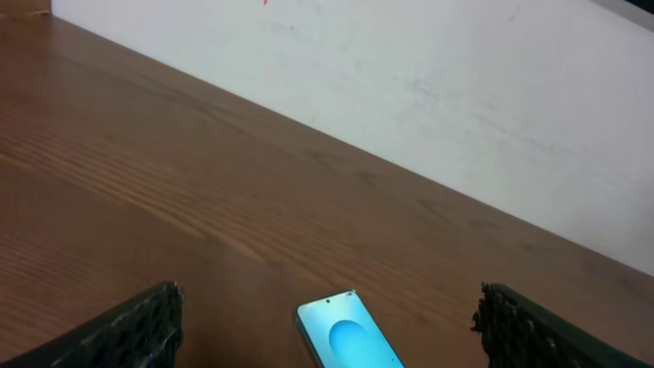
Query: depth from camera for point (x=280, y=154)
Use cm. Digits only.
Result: 49.1
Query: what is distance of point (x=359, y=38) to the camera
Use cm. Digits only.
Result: 53.8
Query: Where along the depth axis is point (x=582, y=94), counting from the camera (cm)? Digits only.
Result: 54.0
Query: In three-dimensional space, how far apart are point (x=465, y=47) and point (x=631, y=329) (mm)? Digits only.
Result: 489
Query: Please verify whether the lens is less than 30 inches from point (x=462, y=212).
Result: Yes.
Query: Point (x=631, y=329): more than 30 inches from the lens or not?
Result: No.
